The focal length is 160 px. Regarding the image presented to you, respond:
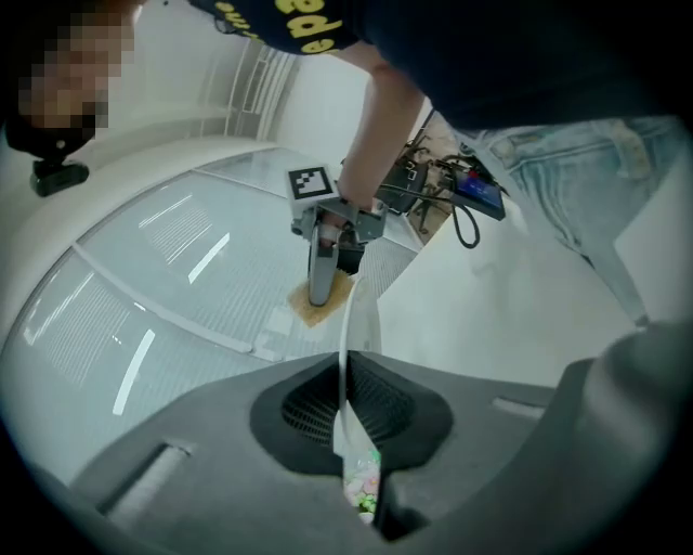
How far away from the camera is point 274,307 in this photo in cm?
57.4

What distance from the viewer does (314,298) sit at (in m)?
0.208

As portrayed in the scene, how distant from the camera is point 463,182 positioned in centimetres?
20.8

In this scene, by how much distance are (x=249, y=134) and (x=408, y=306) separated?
381.6 centimetres

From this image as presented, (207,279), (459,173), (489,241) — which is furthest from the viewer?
(207,279)

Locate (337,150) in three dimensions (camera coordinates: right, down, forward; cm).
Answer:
(-15.1, -215.3, 244.2)

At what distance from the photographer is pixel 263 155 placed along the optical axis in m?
1.813

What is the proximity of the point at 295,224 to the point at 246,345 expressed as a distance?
0.420 m

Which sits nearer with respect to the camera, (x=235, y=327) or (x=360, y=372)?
(x=360, y=372)

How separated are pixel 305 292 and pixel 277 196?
3.987ft

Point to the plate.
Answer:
[365, 320]

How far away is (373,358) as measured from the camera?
0.094m

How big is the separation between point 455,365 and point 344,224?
0.337 meters

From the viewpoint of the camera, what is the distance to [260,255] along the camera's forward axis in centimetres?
70.7

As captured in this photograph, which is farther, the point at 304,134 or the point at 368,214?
the point at 304,134

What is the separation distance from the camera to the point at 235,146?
67.75 inches

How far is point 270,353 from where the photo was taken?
449 mm

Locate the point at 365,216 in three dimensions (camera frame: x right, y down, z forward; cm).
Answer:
(2.8, -8.4, 23.0)
